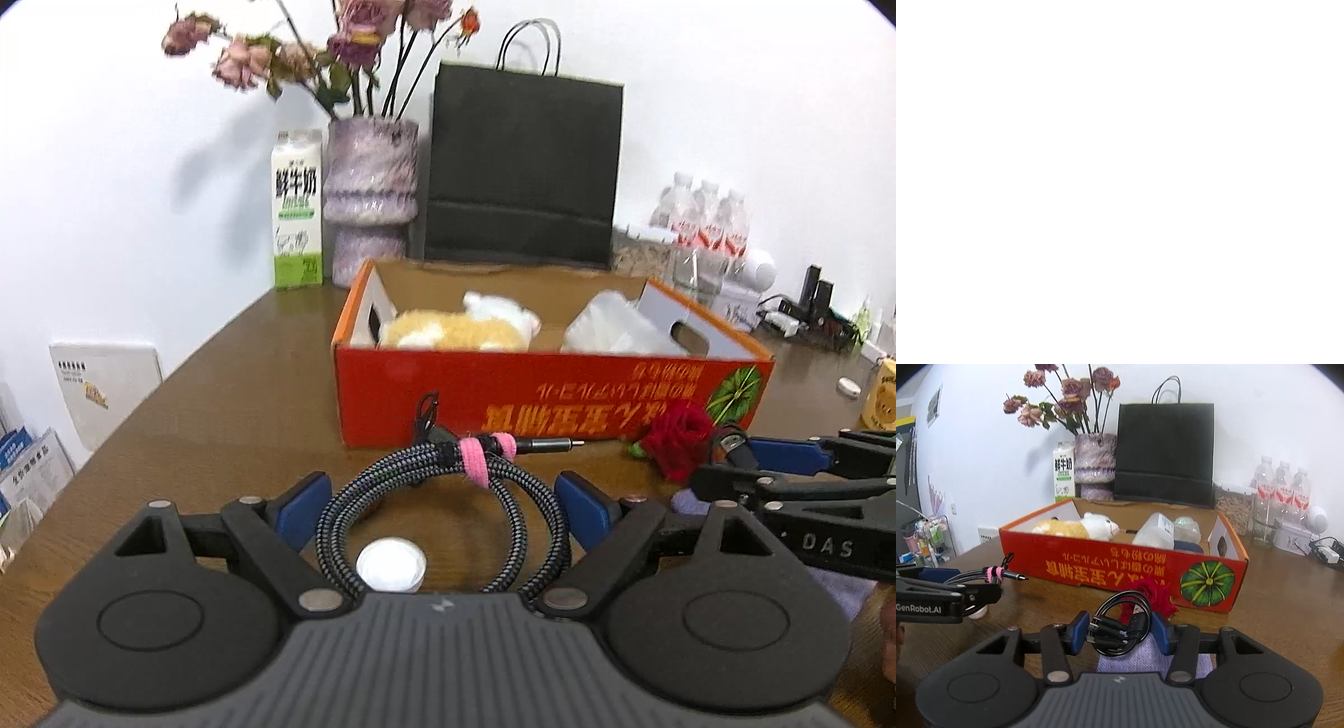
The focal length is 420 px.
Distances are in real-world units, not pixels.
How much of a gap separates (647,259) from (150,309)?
0.92m

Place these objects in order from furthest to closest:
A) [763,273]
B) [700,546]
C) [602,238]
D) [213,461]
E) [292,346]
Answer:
[763,273] → [602,238] → [292,346] → [213,461] → [700,546]

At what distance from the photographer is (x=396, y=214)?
1.711ft

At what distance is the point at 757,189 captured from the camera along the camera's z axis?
1.877ft

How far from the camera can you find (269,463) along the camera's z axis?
0.794 ft

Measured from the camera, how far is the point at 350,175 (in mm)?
489

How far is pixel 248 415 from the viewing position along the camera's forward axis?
11.27 inches

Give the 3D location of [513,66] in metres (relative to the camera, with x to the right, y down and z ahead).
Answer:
(0.106, -0.480, 0.517)

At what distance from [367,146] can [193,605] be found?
53.7 cm

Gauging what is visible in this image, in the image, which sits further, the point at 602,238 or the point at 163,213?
the point at 163,213

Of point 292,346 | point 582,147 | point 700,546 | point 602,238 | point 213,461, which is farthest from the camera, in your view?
point 602,238

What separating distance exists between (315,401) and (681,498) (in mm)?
264

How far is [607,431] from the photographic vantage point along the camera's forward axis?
268 mm

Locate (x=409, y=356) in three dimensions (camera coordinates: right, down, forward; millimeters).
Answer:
(-19, -10, 227)

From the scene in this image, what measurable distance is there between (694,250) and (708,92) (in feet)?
1.03

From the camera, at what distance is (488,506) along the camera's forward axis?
8.72 inches

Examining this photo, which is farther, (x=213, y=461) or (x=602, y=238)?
(x=602, y=238)

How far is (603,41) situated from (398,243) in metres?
0.49

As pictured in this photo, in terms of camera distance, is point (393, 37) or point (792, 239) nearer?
point (393, 37)

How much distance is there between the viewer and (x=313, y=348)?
396 millimetres

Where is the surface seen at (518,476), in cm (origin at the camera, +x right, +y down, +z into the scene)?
(2.8, 3.8, 15.1)

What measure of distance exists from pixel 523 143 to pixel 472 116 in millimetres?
77

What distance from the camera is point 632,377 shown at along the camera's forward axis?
0.25 metres
